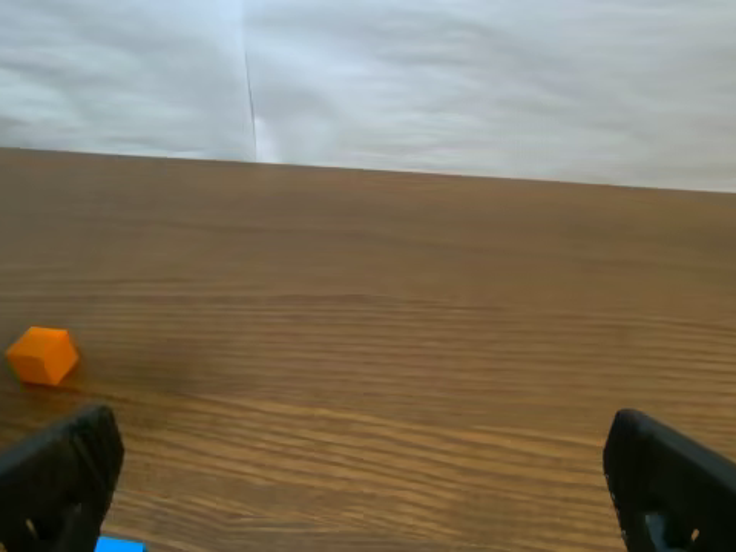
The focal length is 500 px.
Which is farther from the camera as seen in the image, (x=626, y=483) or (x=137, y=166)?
(x=137, y=166)

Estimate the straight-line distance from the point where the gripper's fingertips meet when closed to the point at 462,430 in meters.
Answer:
0.219

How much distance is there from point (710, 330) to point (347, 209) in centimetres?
34.3

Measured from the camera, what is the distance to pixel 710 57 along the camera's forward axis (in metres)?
0.513

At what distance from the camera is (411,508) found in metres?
0.258

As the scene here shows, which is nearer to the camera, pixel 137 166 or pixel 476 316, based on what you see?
pixel 476 316

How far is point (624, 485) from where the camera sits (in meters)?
0.092

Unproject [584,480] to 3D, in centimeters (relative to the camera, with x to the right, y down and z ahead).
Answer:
(11.9, 11.2, 27.4)

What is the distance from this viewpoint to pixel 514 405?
0.318 meters

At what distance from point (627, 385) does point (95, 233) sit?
18.97 inches

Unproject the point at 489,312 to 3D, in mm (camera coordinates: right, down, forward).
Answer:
(96, 29, 398)

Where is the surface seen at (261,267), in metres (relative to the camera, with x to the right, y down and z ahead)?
(-0.095, -0.007, 0.446)

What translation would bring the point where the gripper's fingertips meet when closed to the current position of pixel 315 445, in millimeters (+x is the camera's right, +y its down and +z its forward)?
(-30, 67, 190)

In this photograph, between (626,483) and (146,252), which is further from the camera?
(146,252)

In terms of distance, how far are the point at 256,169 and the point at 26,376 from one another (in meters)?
0.373

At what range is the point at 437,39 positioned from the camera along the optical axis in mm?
537

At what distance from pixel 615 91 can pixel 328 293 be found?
38.8 cm

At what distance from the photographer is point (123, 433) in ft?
0.960

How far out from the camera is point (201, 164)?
2.081ft

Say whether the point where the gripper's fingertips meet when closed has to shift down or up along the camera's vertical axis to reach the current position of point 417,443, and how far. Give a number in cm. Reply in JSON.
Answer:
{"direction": "down", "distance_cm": 6.6}

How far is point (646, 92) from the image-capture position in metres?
0.539

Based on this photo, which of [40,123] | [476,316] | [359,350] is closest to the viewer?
[359,350]

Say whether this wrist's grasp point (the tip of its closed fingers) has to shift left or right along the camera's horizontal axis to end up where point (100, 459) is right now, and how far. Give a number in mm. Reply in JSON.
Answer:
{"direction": "left", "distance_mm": 48}

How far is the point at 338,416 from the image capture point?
30.7cm

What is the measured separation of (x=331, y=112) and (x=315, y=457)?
0.433 m

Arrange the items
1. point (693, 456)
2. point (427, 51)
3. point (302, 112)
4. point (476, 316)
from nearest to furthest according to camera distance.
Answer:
point (693, 456) → point (476, 316) → point (427, 51) → point (302, 112)

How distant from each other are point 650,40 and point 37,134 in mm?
752
